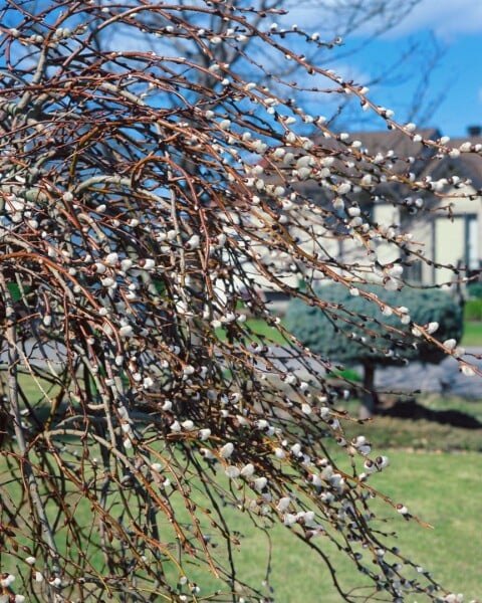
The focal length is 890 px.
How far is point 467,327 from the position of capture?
1027 inches

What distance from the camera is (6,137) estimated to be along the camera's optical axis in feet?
9.61

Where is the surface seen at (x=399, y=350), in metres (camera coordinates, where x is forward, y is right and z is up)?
(10.64, 1.89, -0.58)

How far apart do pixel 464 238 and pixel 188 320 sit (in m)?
38.5

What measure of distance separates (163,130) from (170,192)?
250 millimetres

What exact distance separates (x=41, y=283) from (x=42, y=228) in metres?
0.33

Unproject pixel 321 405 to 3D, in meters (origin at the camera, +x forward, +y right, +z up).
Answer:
(3.01, 0.27, -0.35)

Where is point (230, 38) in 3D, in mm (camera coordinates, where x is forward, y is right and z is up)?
(2809, -33, 830)

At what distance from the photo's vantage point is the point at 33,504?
2318 mm

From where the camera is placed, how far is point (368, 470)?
2301mm

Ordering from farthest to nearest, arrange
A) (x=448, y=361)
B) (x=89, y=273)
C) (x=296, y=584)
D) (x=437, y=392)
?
(x=448, y=361), (x=437, y=392), (x=296, y=584), (x=89, y=273)

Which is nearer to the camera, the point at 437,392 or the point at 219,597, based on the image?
the point at 219,597

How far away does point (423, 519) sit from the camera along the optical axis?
7.05m

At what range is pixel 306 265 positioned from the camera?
257cm

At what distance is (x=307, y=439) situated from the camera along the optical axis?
2.70 metres

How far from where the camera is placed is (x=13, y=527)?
2.13 meters

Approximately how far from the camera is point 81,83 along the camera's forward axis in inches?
111

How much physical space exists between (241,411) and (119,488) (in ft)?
1.30

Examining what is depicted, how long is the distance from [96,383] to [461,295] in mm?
10241

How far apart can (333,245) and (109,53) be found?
2947 cm

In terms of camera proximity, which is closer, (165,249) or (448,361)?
(165,249)

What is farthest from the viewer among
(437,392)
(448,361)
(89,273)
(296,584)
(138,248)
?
(448,361)

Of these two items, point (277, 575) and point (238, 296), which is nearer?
point (238, 296)
